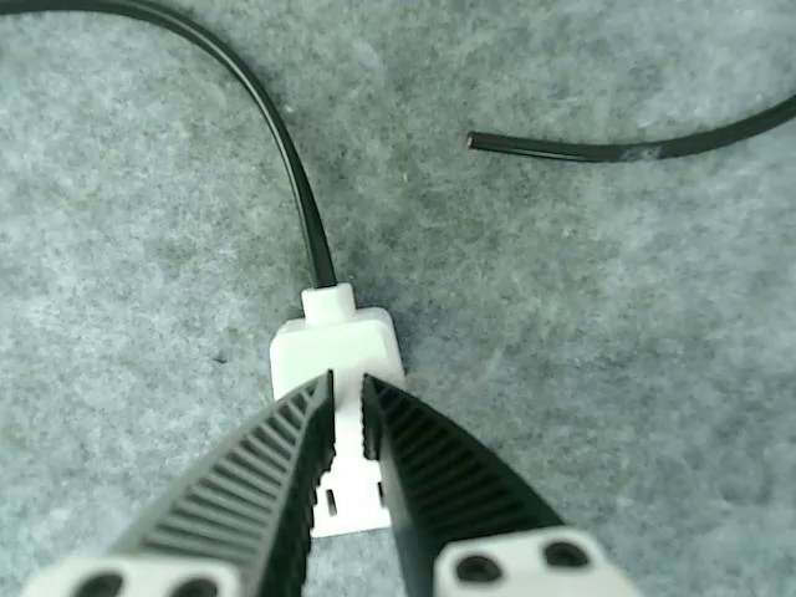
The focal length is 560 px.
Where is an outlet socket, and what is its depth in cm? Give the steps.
Position in the image: (338, 343)
Edge pixels: (324, 289), (362, 530)
Size in pixels = sqrt((362 - 324)^2 + (530 - 289)^2) = 244 px
Actual size: about 5.5 cm
Depth = focal length * actual size / size in pixels = 560 * 5.5 / 244 = 12.6 cm
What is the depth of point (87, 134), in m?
0.117
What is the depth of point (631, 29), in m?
0.113
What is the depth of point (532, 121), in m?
0.116
